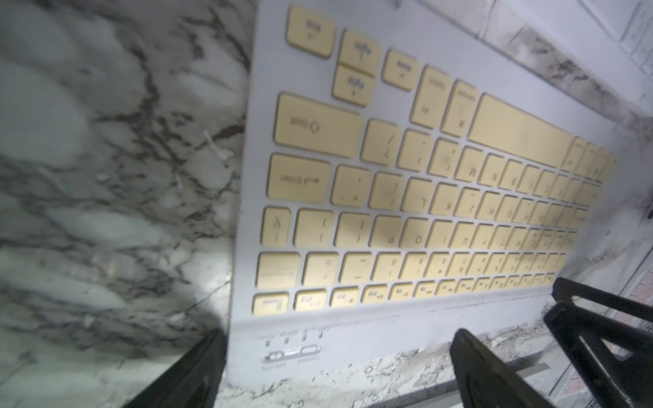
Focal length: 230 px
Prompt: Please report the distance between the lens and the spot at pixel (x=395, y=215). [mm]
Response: 103 mm

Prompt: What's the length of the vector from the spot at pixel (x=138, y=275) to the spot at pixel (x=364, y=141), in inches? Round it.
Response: 3 in

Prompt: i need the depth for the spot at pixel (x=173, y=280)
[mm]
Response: 81 mm

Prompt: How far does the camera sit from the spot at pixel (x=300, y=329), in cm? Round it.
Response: 11 cm

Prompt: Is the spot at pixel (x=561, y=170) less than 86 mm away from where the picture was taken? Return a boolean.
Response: false

